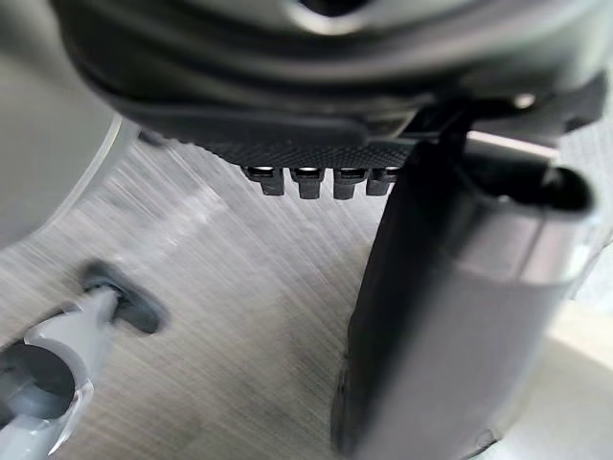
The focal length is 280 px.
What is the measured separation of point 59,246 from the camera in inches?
21.44

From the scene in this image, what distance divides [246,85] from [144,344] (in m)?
0.79

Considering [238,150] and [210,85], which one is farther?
[238,150]

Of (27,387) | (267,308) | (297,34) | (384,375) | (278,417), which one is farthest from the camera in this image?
(278,417)

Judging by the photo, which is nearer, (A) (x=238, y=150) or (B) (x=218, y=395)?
(A) (x=238, y=150)

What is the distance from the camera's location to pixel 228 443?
2.818 feet

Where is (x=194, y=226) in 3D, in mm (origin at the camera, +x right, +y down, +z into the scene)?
(-275, -39, 622)

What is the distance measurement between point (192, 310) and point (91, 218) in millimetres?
285

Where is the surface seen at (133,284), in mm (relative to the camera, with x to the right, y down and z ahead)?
(-405, 87, 615)

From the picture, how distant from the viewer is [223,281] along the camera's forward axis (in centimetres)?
68.9

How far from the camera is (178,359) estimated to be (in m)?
0.71

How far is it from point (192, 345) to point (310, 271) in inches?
13.79

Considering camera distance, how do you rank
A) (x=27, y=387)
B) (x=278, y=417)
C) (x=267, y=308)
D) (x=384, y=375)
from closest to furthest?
1. (x=384, y=375)
2. (x=27, y=387)
3. (x=267, y=308)
4. (x=278, y=417)

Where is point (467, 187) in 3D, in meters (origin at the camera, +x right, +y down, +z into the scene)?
(0.022, -0.009, 0.043)

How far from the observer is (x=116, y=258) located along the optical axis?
58.7 cm

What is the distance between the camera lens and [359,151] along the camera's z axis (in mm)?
68

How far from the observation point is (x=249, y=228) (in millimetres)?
669

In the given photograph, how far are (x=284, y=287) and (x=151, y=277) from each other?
0.31m

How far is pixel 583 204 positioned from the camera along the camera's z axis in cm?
4.3

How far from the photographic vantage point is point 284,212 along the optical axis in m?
0.69

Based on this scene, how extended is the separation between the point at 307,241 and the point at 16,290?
1.975 feet

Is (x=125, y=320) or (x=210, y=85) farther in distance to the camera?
(x=125, y=320)
